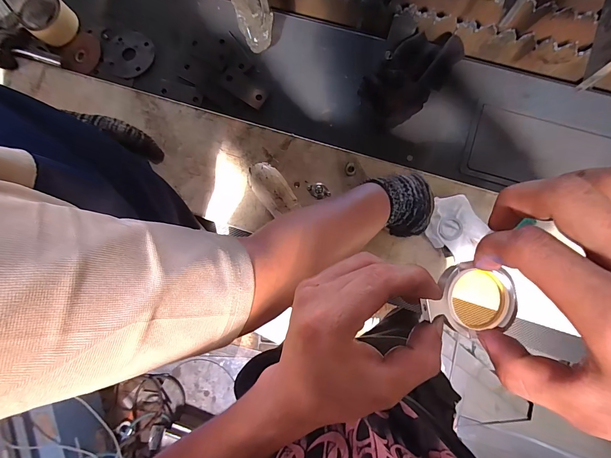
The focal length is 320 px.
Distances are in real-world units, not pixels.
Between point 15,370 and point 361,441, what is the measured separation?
259 mm

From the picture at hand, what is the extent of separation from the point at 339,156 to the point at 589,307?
0.531 meters

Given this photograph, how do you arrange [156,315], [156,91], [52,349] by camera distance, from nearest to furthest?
[52,349], [156,315], [156,91]

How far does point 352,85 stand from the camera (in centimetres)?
66.9

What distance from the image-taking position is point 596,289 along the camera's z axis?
0.416ft

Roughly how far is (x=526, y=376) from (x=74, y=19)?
99.0 cm

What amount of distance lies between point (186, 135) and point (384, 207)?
1.410 ft

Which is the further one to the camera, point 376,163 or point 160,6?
point 160,6

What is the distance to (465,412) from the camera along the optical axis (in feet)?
5.405

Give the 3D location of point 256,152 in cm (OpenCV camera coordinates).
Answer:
(-9.6, -15.2, 64.0)

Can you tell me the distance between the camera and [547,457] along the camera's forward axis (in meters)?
1.514

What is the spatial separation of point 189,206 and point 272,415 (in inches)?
19.38

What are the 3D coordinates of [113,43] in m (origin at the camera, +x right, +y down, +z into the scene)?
(-0.418, -0.405, 0.703)

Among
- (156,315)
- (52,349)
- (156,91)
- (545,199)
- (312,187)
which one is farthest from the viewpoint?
(156,91)

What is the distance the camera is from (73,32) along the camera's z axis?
718mm

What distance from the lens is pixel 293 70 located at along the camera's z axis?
679mm

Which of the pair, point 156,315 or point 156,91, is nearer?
point 156,315

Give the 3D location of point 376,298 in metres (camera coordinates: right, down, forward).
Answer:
(0.038, 0.037, 0.173)

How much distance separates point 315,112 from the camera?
2.188 feet

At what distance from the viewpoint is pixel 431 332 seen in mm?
188

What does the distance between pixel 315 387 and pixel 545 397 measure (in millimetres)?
113

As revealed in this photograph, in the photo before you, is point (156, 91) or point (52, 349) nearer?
point (52, 349)

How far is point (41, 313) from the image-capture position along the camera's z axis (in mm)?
168
